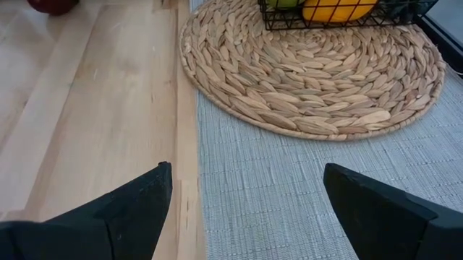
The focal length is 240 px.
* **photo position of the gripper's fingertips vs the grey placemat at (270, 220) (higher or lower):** Higher
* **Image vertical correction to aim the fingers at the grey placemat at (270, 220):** Down
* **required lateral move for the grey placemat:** Right
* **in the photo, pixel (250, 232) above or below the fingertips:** Below
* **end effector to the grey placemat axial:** 2.8 in
